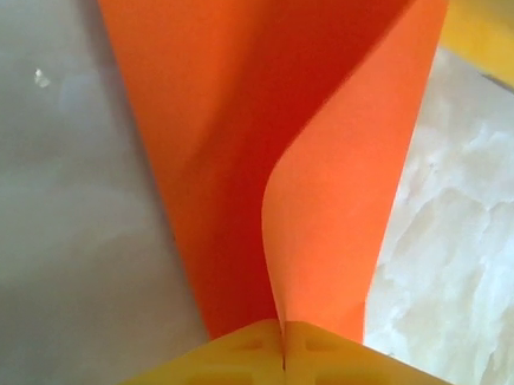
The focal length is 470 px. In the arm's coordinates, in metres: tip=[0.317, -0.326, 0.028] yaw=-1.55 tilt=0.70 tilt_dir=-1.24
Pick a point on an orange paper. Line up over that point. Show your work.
Orange paper: at (325, 215)
Going straight down, the gripper lands at: (260, 323)
Offset right in the image ≈ 0.018 m
Offset up in the image ≈ 0.021 m
Image right, in the arm's axes = (cos(yaw), sin(yaw)) = (cos(-1.55), sin(-1.55)) = (0.021, -1.000)
Image up, in the arm's axes = (-sin(yaw), cos(yaw)) = (1.000, 0.021)
Move = offset right × image right + offset up × image up = 0.018 × (0.021, -1.000) + 0.021 × (1.000, 0.021) = (0.021, -0.018) m
New position = tip + move = (0.317, -0.326) + (0.021, -0.018) = (0.338, -0.344) m
Distance to move = √(0.021² + (-0.018)²) = 0.028 m
Lined up before the move (within 0.02 m)? 0.028 ≥ 0.02, so no
